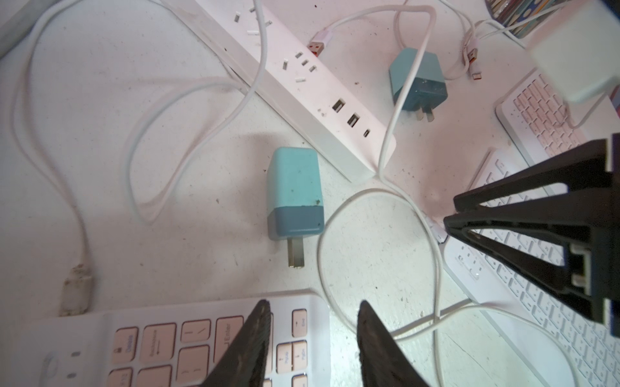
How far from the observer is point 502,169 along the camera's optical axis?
0.763ft

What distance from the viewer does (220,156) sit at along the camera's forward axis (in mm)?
145

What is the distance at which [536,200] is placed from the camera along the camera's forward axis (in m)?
0.123

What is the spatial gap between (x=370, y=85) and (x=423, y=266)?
0.157 metres

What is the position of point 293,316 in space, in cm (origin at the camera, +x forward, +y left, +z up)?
(13.4, 1.1, -7.3)

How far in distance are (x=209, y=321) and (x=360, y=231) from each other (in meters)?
0.112

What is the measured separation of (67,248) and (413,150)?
0.805ft

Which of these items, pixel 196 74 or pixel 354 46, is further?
pixel 354 46

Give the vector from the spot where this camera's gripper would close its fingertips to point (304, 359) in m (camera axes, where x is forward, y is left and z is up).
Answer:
(0.035, 0.004, -0.045)

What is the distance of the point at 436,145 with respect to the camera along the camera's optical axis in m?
0.212

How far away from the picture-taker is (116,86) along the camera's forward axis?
0.134m

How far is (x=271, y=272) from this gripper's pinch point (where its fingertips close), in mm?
51

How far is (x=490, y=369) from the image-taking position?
6.84 inches

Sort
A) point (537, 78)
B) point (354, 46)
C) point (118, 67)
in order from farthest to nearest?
point (537, 78) → point (354, 46) → point (118, 67)

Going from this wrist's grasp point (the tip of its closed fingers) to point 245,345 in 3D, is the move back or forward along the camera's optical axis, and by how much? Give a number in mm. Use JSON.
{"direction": "back", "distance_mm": 27}

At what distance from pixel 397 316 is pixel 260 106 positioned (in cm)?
17.7

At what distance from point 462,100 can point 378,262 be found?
0.662 feet

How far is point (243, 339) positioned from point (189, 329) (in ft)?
0.222

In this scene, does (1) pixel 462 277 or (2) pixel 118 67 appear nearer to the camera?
(2) pixel 118 67

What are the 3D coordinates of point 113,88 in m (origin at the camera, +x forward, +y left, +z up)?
(0.133, 0.123, 0.059)

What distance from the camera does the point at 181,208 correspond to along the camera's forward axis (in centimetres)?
13.1

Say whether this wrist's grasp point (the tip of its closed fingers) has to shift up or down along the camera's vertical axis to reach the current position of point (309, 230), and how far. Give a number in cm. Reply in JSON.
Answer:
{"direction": "up", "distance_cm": 3.1}

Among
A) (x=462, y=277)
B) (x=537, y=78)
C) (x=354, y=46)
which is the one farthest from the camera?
(x=537, y=78)

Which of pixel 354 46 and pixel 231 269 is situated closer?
pixel 231 269

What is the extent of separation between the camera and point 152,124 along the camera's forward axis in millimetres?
136

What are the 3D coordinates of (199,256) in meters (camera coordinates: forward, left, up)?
(0.128, 0.066, -0.037)

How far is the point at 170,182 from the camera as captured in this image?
0.433ft
